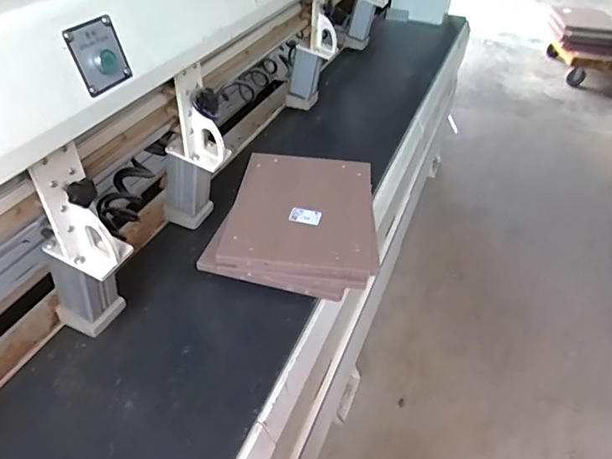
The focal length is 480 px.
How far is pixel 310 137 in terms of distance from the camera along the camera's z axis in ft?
5.155

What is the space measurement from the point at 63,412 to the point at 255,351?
30.3cm

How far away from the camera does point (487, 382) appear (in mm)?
1792

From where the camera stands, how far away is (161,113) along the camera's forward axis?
31.20 inches

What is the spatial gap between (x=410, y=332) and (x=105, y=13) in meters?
1.635

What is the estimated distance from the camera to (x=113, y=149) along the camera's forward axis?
2.339 feet

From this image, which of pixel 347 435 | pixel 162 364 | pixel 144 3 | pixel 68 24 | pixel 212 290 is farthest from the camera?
pixel 347 435

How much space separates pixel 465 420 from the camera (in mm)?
1641

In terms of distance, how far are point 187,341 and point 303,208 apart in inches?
13.93

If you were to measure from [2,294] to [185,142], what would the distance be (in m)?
1.057

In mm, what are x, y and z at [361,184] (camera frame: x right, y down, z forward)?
(124, -100, 1065)

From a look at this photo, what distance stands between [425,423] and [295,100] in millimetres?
1162

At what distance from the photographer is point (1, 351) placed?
1.097m

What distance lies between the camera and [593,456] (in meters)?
1.563

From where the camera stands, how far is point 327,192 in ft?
3.385

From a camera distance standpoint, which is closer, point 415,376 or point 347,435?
point 347,435

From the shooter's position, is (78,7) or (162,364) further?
(162,364)

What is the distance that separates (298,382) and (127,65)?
556 mm

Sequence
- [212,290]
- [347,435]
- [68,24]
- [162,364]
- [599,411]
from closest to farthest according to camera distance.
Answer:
[68,24] → [162,364] → [212,290] → [347,435] → [599,411]

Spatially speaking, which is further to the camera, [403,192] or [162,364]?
[403,192]

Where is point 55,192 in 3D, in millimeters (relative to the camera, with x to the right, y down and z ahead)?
(-299, -45, 567)

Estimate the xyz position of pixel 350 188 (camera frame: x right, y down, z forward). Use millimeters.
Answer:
(96, -89, 1047)

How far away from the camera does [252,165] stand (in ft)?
3.655
